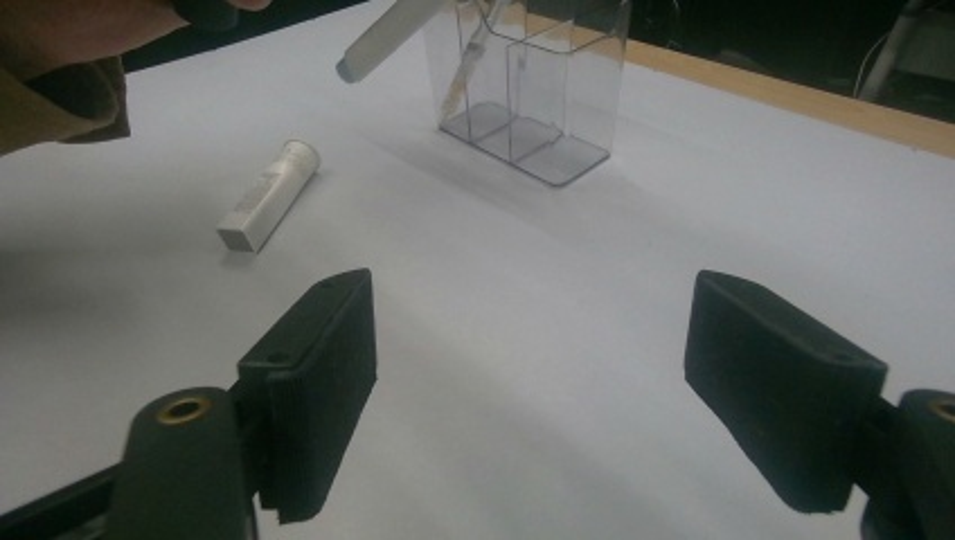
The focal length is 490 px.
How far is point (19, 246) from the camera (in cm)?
30.2
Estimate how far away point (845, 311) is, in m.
0.230
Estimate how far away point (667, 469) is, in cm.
18.3
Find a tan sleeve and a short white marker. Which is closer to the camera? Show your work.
Tan sleeve: pixel (64, 106), depth ~ 24.0 cm
Short white marker: pixel (246, 228), depth ~ 27.5 cm
Compare the depths: 24.0 < 27.5
Closer: tan sleeve
